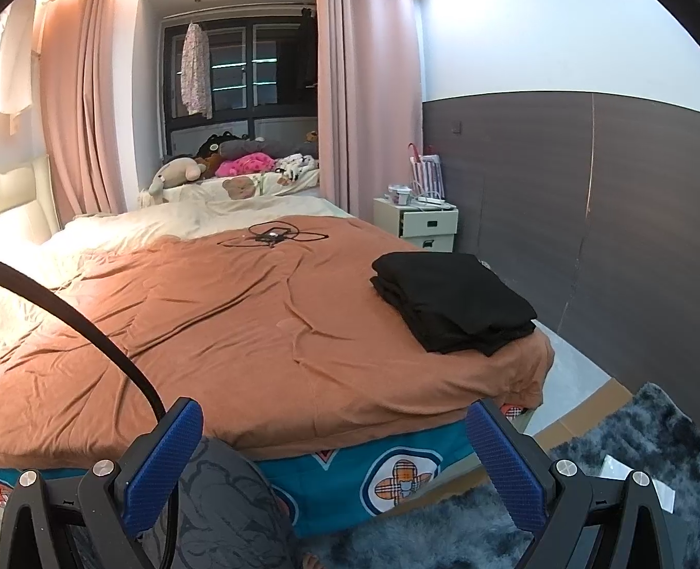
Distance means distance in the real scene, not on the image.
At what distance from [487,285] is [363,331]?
293 mm

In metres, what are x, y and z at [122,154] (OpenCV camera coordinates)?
(-1.230, -0.752, 1.373)

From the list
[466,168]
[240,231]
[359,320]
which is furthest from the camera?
[466,168]

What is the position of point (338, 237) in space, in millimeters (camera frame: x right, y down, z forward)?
(-35, -147, 1027)

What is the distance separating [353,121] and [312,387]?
5.068 ft

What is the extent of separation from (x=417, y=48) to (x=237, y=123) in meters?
1.456

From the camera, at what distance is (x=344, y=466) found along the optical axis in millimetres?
440

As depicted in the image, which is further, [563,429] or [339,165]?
[339,165]

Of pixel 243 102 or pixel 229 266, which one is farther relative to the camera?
pixel 243 102

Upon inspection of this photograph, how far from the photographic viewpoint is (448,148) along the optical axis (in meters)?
1.702

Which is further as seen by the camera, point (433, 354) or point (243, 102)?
point (243, 102)

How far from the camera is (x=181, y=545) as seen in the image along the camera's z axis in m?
0.179

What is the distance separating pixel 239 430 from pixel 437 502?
1.630 feet

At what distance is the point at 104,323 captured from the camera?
1.867 feet

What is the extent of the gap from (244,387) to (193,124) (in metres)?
2.408

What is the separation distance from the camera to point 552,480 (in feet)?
0.195

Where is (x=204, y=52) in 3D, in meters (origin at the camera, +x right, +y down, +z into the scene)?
(-0.932, -1.581, 1.616)

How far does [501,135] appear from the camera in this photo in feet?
4.367

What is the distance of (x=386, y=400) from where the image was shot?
433 mm

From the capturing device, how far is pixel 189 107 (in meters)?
1.647

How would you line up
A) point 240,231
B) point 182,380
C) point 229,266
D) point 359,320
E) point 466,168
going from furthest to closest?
point 466,168, point 240,231, point 229,266, point 359,320, point 182,380

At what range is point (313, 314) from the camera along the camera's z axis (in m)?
0.614

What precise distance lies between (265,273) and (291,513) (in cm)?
55.1
